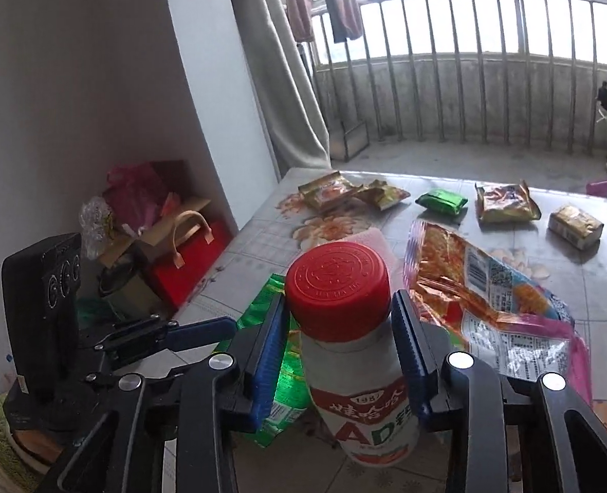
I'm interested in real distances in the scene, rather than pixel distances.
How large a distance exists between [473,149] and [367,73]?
0.869 m

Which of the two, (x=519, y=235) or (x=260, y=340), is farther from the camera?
(x=519, y=235)

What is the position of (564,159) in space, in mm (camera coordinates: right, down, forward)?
(1506, -490, 1321)

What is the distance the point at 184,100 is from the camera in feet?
2.978

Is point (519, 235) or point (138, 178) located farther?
point (138, 178)

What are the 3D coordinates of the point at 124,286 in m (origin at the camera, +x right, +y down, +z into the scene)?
(-0.662, 0.154, 1.025)

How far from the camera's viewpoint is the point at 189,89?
87.5 centimetres

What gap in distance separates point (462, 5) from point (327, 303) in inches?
78.52

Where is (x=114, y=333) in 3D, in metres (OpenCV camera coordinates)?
(-0.150, 0.069, 0.209)

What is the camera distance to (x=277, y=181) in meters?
1.325

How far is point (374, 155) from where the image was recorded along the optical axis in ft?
6.364

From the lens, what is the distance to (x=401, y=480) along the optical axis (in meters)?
0.192

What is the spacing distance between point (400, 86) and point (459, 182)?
163.1cm

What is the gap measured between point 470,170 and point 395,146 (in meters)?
0.623

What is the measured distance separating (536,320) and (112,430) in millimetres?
281

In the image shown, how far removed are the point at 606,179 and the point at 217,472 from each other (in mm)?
1939

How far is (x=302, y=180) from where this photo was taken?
2.255ft

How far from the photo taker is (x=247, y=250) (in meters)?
0.513

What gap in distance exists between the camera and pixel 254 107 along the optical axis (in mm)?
1135

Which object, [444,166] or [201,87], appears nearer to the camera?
[201,87]

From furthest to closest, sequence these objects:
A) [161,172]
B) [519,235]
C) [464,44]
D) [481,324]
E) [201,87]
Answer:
[464,44], [161,172], [201,87], [519,235], [481,324]

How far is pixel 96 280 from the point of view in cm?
115.0

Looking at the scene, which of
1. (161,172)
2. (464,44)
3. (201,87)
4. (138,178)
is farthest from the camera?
(464,44)
